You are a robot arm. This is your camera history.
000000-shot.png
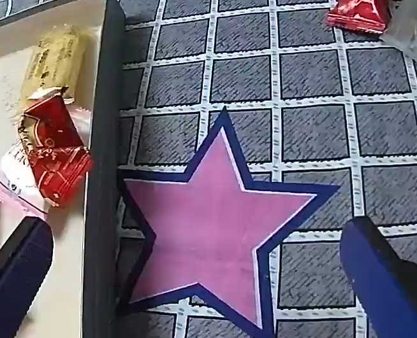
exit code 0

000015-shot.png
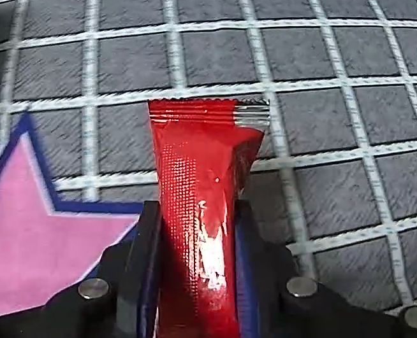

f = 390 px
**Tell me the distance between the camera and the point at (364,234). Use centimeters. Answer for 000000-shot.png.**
10.0

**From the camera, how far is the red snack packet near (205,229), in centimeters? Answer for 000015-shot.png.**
10.7

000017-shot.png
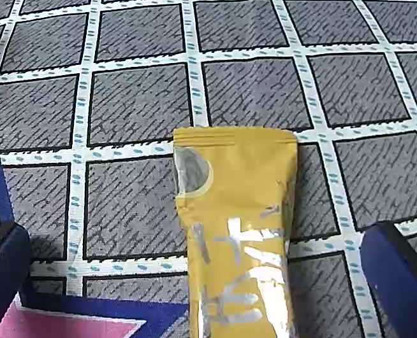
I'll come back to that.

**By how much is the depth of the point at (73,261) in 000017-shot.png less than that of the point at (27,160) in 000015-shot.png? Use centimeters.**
4.8

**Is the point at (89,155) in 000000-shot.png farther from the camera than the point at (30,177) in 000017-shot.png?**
Yes

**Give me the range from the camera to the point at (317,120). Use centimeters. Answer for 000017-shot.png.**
13.5

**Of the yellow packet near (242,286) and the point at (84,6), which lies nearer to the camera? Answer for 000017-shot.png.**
yellow packet near (242,286)

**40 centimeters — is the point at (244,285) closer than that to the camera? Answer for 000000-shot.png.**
Yes

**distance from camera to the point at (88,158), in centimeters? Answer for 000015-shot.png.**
16.1

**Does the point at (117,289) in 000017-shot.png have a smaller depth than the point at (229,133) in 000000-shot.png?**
Yes

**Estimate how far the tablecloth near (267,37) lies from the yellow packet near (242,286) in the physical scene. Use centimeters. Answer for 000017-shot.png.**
10.2

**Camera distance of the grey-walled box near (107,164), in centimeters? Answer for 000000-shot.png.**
20.7

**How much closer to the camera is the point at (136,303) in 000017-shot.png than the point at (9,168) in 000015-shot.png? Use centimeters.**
5.1

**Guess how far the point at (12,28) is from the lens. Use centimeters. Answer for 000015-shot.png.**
18.1

